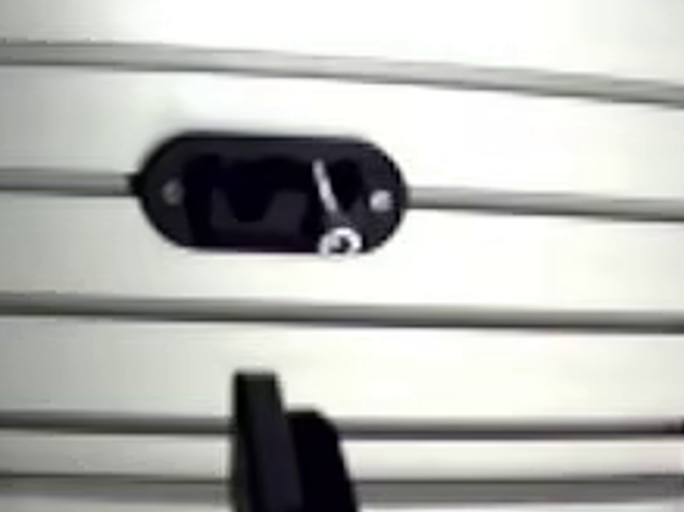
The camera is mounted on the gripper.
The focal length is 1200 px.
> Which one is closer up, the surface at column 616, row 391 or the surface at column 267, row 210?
The surface at column 267, row 210.
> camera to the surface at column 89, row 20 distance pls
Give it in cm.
Approximately 44.1 centimeters.
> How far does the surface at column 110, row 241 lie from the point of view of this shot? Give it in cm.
Approximately 46.4 centimeters.
